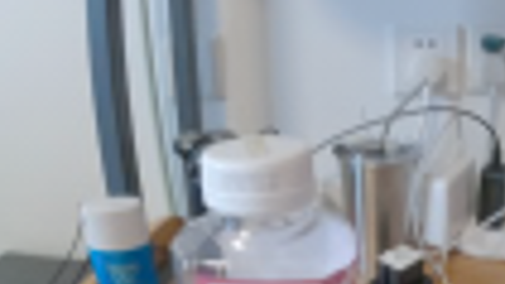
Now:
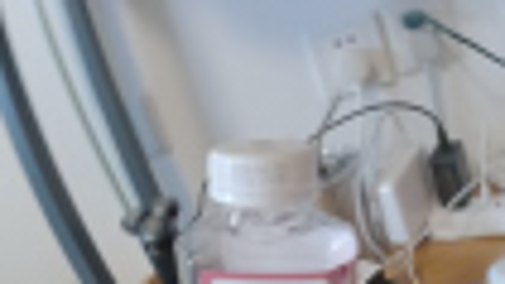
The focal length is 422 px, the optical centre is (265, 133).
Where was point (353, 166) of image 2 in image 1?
[413, 155]
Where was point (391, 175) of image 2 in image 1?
[447, 175]
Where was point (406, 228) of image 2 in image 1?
[444, 231]
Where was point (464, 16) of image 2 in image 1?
out of view
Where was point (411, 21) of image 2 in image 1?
[490, 43]
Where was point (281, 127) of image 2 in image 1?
[342, 106]
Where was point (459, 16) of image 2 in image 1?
out of view
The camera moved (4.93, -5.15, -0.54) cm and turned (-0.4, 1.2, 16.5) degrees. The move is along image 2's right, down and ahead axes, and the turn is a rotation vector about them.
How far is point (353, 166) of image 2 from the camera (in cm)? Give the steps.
Same point in image 1: (413, 155)
Lens distortion: too large to triangulate
Estimated depth ≈ 37.7 cm
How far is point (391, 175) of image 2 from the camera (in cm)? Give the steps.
Same point in image 1: (447, 175)
Lens distortion: too large to triangulate
Estimated depth ≈ 38.1 cm
